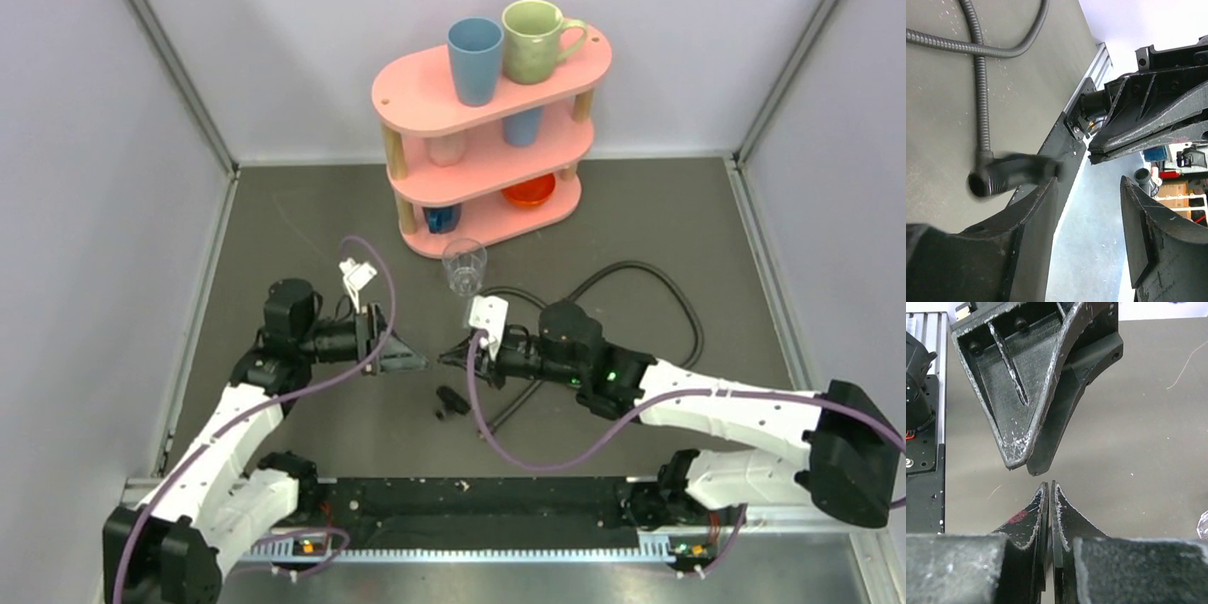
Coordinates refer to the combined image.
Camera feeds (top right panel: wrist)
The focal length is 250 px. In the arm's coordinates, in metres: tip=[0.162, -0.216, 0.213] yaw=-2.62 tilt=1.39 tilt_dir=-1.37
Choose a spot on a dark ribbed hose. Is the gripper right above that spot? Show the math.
Dark ribbed hose: at (978, 88)
Going straight down, the gripper lands at: (914, 202)
Error right in the picture ≈ 0.041 m
Error up in the picture ≈ 0.156 m
Picture right, in the arm's axes = (cos(yaw), sin(yaw)) = (cos(-2.62), sin(-2.62)) = (-0.867, -0.498)
Picture up, in the arm's axes = (-sin(yaw), cos(yaw)) = (0.498, -0.867)
Move = error right × picture right + error up × picture up = 0.041 × (-0.867, -0.498) + 0.156 × (0.498, -0.867) = (0.042, -0.156) m
New position = tip + move = (0.162, -0.216) + (0.042, -0.156) = (0.204, -0.372) m
Distance to move = √(0.042² + (-0.156)²) = 0.162 m
Lined up (within 0.02 m)? 0.162 ≥ 0.02, so no
